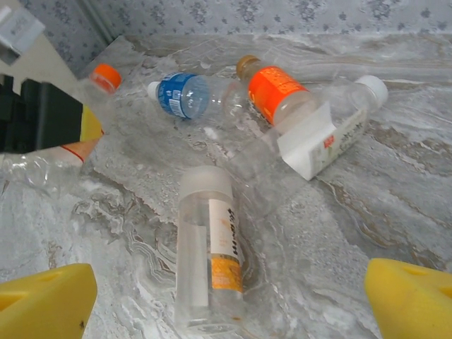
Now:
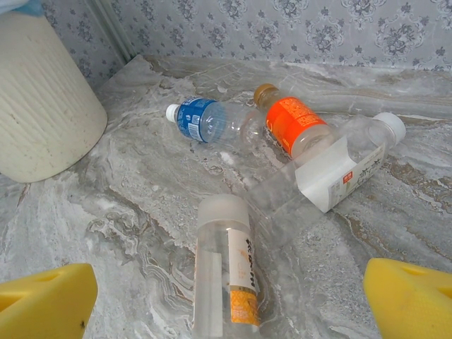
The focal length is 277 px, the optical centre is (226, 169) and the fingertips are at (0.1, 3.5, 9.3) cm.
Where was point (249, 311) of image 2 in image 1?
[231, 277]
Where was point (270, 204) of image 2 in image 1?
[253, 175]
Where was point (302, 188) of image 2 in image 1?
[285, 157]
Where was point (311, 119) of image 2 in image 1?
[292, 86]
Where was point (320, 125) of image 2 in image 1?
[301, 91]
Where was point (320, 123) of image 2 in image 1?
[302, 89]
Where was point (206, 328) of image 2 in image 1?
[190, 298]
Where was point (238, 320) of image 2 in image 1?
[219, 286]
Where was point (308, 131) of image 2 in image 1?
[289, 97]
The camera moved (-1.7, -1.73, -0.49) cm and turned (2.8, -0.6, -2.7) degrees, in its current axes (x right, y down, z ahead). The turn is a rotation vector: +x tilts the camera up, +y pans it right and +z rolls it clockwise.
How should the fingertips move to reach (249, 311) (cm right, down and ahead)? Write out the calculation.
Same point in image 1: (231, 277)
Lens distortion: small
Without the rotation = (231, 277) rotated by (-2.8, 0.6, 2.7) degrees = (229, 293)
Parallax in x = 229 − 249 = -20 px
Pixels from centre = 229 − 226 = 3 px
Depth = (focal length × move right − pixels from centre × move ahead) / parallax = (277 × (-1.7) − 3 × (-0.49)) / (-20) = (-470.9 − (-1.47)) / (-20) = -469.43 / (-20) = 23.5 cm
Right of the camera = (x − centre x) × depth / focal length = (249 − 226) × 23.5 / 277 = 2.0 cm
Down from the camera = (y − centre y) × depth / focal length = (311 − 169) × 23.5 / 277 = 12.0 cm
From the fingertips = (right, down, depth) − fingertips = (2.0, 12.0, 23.5) − (0.1, 3.5, 9.3) = (1.9, 8.5, 14.2) cm
Would closing now pinch that exact spot? no
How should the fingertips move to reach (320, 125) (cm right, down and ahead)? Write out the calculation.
Same point in image 1: (301, 91)
Lens distortion: small
Without the rotation = (301, 91) rotated by (-2.8, 0.6, 2.7) degrees = (306, 109)
Parallax in y = 109 − 125 = -16 px
Pixels from centre = 109 − 169 = -60 px
Depth = (focal length × move down − pixels from centre × move ahead) / parallax = (277 × (-1.73) − (-60) × (-0.49)) / (-16) = (-479.21 − 29.4) / (-16) = -508.61 / (-16) = 31.8 cm
Right of the camera = (x − centre x) × depth / focal length = (320 − 226) × 31.8 / 277 = 10.8 cm
Down from the camera = (y − centre y) × depth / focal length = (125 − 169) × 31.8 / 277 = -5.1 cm
From the fingertips = (right, down, depth) − fingertips = (10.8, -5.1, 31.8) − (0.1, 3.5, 9.3) = (10.7, -8.6, 22.5) cm
Would closing now pinch that exact spot? no
